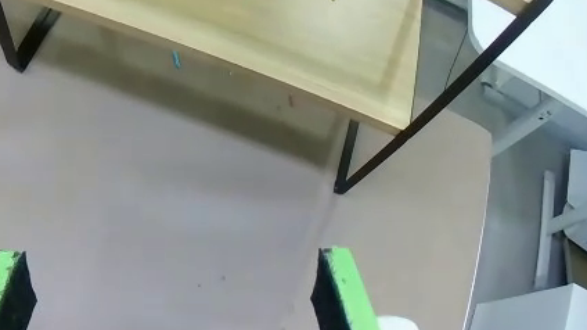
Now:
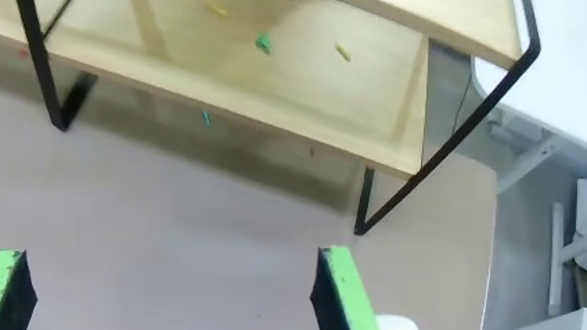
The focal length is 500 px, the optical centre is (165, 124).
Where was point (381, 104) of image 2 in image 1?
[368, 50]
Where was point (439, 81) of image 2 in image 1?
[431, 38]
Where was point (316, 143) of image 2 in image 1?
[292, 90]
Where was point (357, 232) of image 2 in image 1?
[338, 190]
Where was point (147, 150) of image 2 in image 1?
[111, 94]
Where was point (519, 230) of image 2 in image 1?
[508, 197]
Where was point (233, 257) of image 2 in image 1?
[200, 213]
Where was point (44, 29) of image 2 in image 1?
out of view
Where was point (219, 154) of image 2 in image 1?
[189, 100]
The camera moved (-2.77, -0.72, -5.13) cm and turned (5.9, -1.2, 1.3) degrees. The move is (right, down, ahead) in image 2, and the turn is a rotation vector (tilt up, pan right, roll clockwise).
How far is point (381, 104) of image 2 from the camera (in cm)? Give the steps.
In image 1: (368, 50)
Lens distortion: too large to triangulate
Depth: about 47.9 cm
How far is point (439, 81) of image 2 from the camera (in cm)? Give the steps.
In image 1: (431, 38)
Lens distortion: too large to triangulate
Depth: about 166.0 cm
